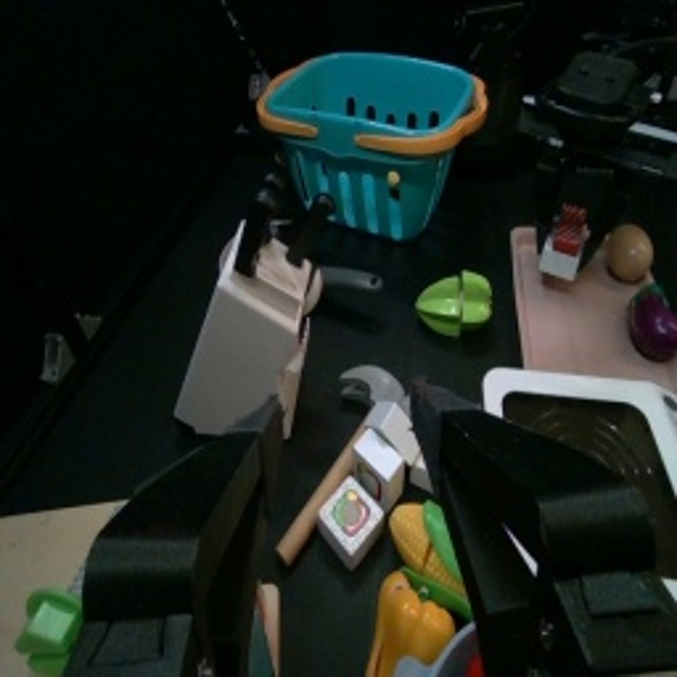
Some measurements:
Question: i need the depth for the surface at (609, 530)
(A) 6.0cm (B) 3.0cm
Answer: A

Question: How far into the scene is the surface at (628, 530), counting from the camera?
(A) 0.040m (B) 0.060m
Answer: B

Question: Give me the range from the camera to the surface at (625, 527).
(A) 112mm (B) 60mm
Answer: B

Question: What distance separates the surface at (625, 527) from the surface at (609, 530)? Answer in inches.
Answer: 0.1in.

